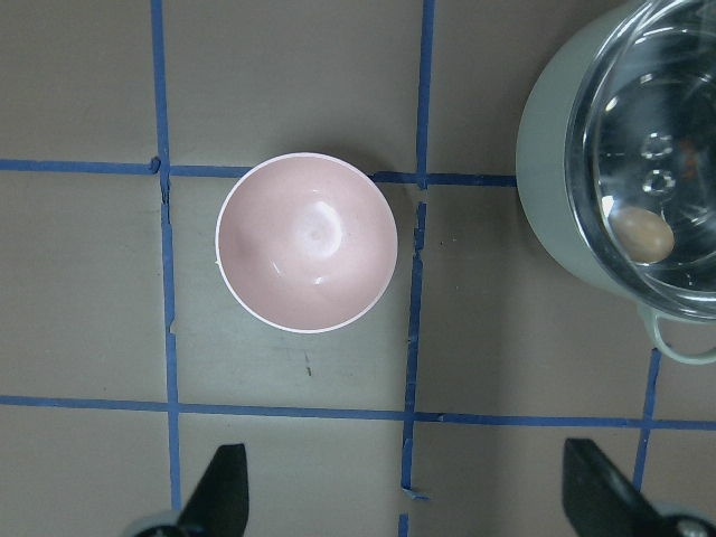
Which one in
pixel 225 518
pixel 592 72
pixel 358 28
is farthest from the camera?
pixel 358 28

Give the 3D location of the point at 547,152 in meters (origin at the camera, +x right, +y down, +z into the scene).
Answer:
(0.135, -0.084, 0.377)

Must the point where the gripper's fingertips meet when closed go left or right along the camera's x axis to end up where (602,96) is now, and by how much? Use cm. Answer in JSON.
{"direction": "right", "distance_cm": 14.7}

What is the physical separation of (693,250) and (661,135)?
10.0 centimetres

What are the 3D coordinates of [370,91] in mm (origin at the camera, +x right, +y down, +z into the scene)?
(7, -158, 464)

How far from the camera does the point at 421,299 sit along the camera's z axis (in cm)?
50.1

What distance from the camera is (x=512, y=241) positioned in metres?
0.489

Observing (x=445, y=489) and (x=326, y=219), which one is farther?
(x=445, y=489)

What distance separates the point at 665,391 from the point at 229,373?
436 mm

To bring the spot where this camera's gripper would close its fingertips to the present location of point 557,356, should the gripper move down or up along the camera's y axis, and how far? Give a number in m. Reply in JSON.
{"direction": "down", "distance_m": 0.029}

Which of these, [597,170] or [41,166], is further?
[41,166]

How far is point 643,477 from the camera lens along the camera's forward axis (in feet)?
1.756

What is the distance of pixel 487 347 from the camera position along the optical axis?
0.510m

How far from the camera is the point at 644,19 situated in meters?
0.330

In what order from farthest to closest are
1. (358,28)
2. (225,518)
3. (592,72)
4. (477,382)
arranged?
(477,382)
(358,28)
(592,72)
(225,518)

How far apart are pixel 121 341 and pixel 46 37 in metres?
0.288

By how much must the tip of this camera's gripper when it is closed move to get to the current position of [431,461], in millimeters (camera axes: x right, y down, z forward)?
(59, 142, 374)

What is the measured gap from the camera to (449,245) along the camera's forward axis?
0.491 m

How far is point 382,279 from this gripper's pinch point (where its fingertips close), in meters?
0.278

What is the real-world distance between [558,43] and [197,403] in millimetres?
484

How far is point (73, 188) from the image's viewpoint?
48.5cm

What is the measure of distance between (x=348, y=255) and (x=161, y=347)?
21.1 cm

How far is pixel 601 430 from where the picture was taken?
525mm

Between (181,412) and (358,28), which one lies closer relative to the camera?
(358,28)

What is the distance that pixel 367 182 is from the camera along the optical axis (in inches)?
16.33

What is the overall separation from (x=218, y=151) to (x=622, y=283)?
0.355 m

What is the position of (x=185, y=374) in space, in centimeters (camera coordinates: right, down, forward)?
(-17.9, 10.7, 52.0)
